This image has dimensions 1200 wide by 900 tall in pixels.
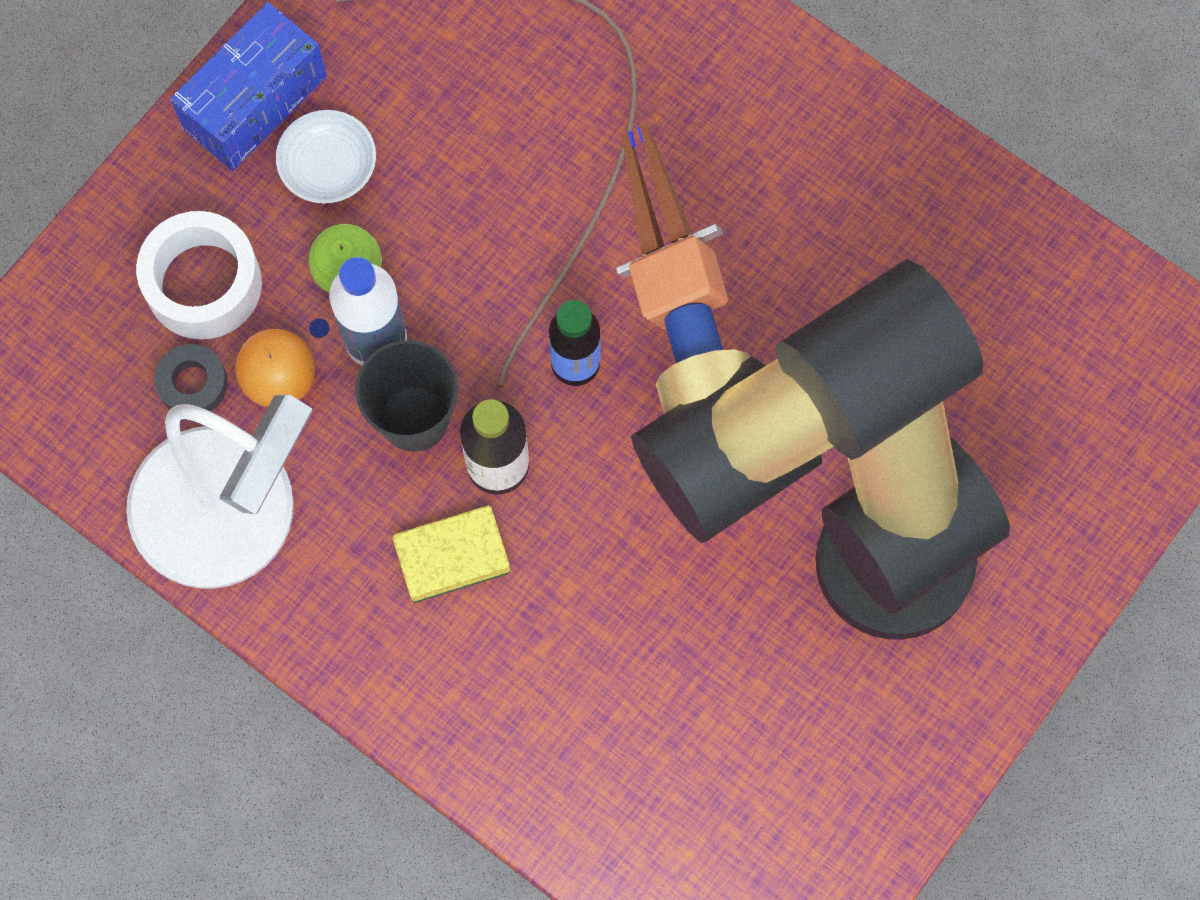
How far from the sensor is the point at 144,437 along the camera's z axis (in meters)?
2.172

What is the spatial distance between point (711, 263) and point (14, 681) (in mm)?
1169

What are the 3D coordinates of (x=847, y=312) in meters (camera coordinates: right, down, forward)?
(0.182, -0.101, 1.778)

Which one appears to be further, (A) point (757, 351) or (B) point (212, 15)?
(B) point (212, 15)

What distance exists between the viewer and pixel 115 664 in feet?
9.118

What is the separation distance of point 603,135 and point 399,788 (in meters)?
0.868

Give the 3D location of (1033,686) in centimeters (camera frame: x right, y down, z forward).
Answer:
(37.9, 20.7, 211.1)

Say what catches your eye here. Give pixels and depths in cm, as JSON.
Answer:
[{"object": "bowl", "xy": [325, 156], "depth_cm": 223.9}, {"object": "coin", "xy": [319, 328], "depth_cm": 219.7}]

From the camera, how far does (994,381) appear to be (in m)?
2.185

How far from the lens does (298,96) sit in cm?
224.2

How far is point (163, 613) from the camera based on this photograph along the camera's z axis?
2795 mm

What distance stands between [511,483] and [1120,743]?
964 mm

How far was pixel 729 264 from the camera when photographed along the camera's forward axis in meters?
2.215

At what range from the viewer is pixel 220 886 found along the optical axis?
2712 mm

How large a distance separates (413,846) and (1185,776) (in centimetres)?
87.9

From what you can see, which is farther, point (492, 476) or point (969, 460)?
point (492, 476)

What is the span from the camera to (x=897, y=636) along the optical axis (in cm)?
210.5
